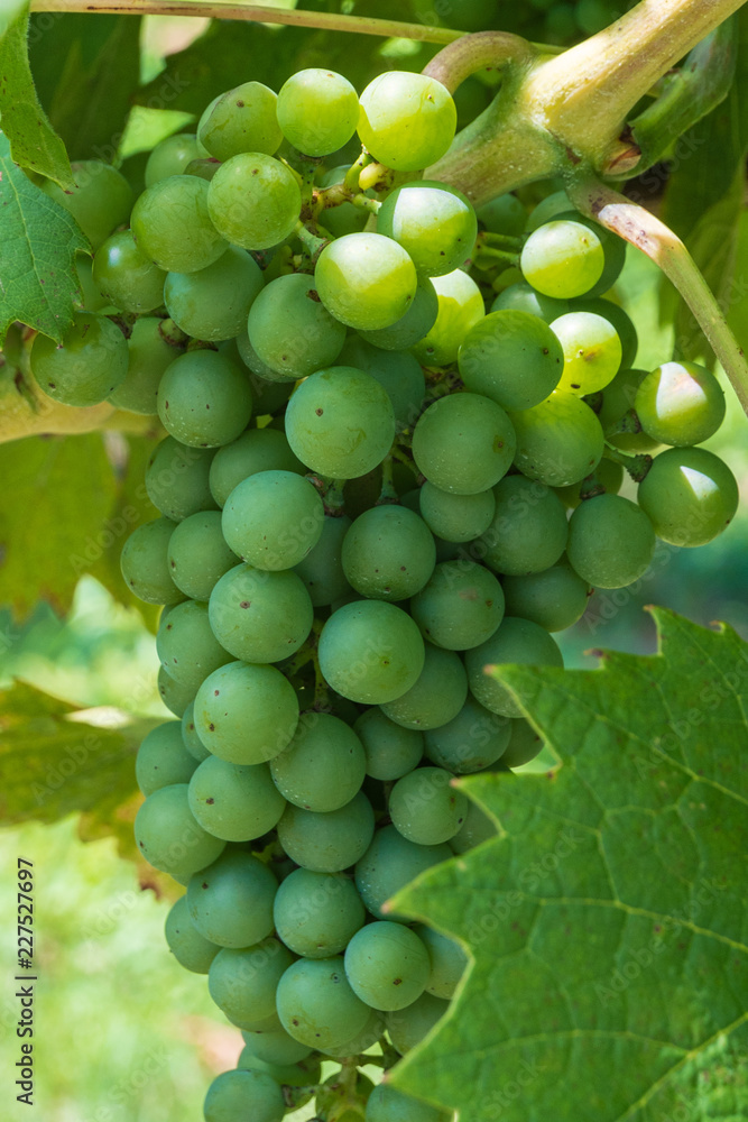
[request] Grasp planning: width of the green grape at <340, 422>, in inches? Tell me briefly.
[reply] The width of the green grape at <340, 422> is 0.6 inches.
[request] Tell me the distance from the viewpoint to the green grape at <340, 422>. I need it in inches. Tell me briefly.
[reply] Seen from the camera, the green grape at <340, 422> lies at a depth of 7.8 inches.
